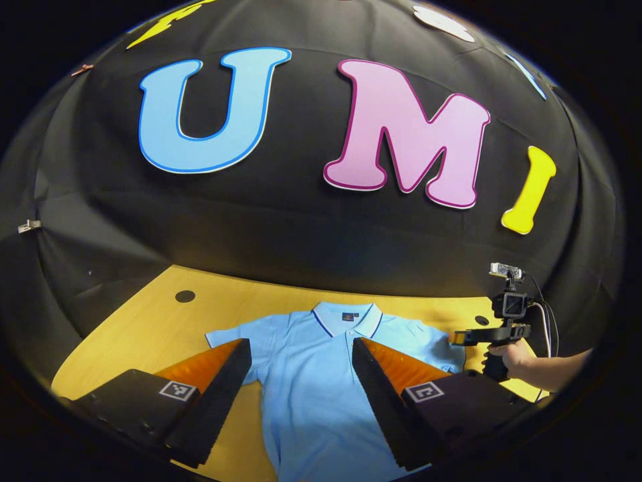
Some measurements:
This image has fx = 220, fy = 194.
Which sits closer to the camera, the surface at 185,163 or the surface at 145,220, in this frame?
the surface at 185,163
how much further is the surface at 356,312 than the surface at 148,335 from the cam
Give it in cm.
roughly 19.2 cm
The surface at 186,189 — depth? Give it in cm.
roughly 36.6 cm
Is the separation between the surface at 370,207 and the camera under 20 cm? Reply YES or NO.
NO
